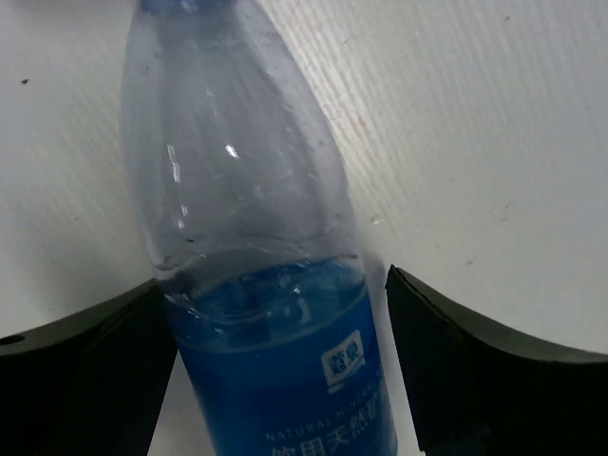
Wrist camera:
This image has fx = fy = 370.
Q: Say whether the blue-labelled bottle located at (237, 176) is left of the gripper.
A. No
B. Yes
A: B
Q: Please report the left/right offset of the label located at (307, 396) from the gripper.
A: 0.7 cm to the right
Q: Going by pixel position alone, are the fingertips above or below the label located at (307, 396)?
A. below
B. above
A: B
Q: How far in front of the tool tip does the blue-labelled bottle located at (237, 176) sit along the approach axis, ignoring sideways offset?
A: 2.3 cm
